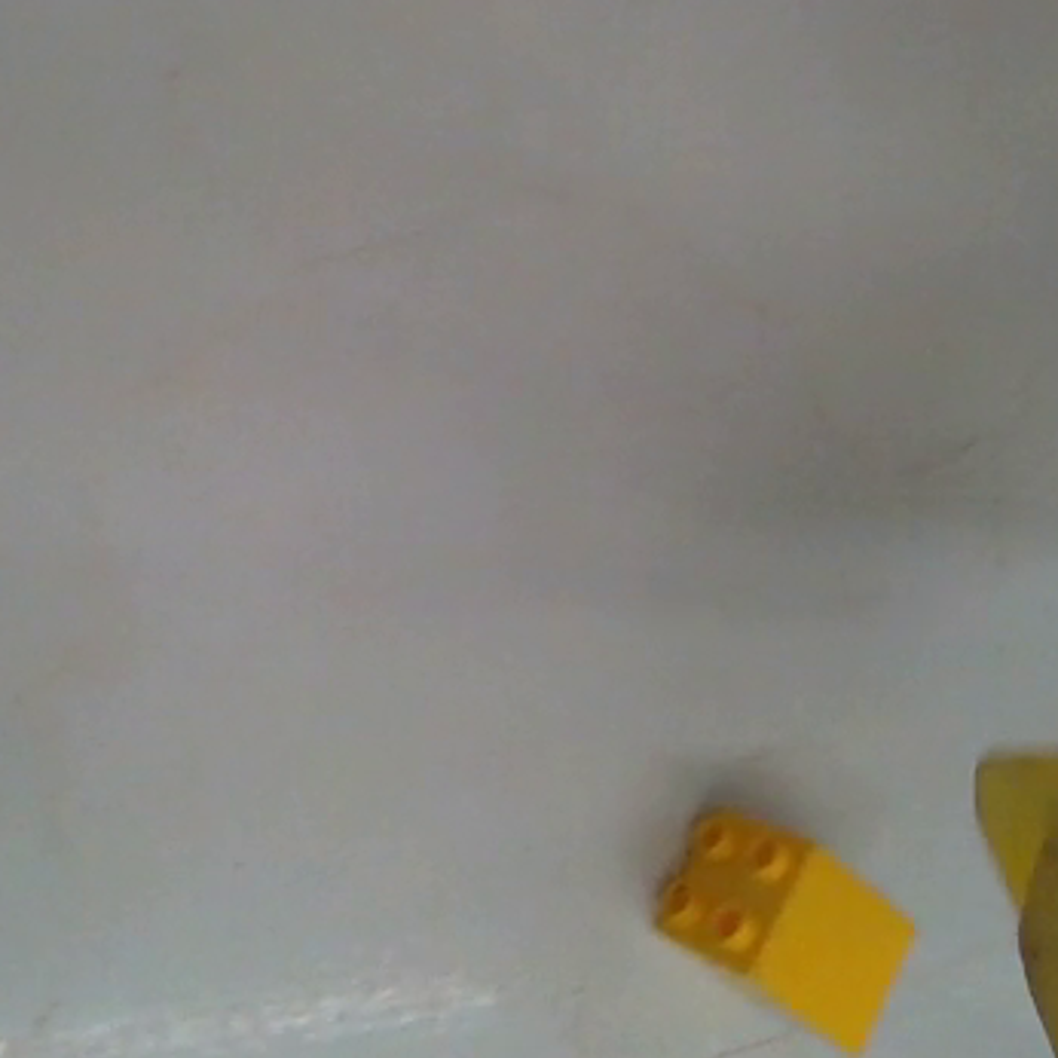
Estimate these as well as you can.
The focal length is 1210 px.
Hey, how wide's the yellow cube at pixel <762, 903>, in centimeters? 2.9 centimeters
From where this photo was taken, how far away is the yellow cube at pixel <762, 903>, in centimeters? 24.9 centimeters
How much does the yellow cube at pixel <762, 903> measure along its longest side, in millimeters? 50 millimeters
